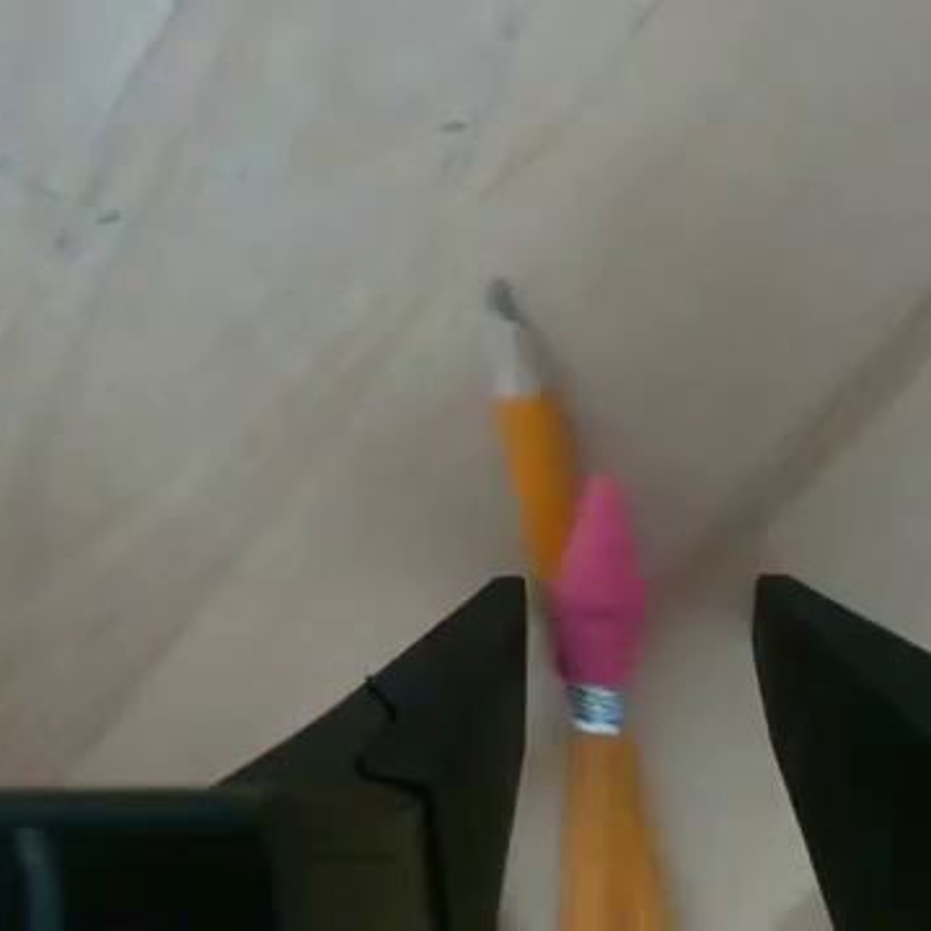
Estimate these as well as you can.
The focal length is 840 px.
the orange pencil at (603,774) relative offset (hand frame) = left: 1 centimeter, then down: 2 centimeters, then back: 0 centimeters
